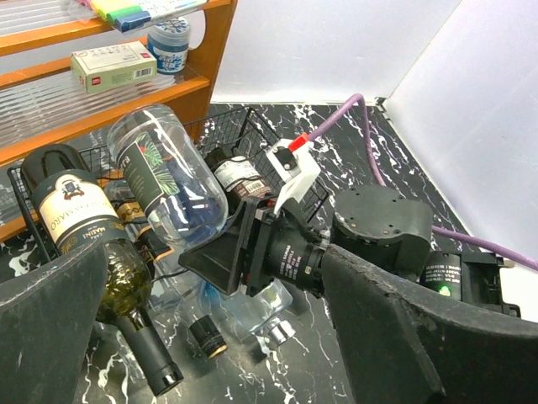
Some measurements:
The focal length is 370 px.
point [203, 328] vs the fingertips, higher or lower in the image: lower
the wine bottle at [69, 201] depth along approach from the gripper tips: 16.1 centimetres
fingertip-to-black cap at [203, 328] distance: 32.7 centimetres
